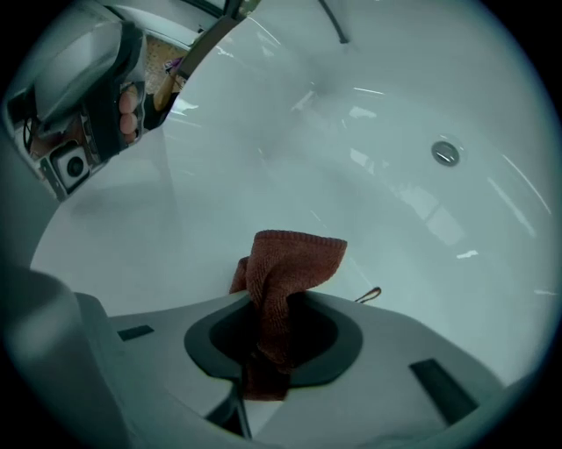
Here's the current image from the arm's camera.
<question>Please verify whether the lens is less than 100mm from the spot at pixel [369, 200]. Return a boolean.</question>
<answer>False</answer>
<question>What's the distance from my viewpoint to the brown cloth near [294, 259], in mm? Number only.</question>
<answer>87</answer>
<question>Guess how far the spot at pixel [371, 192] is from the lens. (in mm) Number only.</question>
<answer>242</answer>
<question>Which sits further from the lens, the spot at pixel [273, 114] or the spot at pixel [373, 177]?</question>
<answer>spot at pixel [273, 114]</answer>
